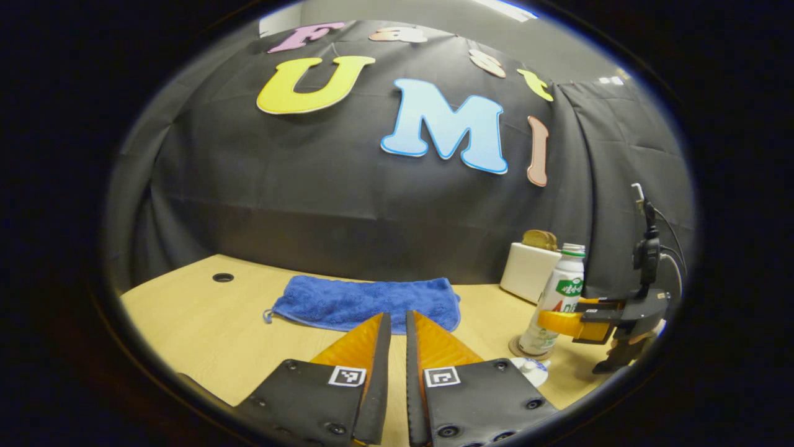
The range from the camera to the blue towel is 33.1 cm.
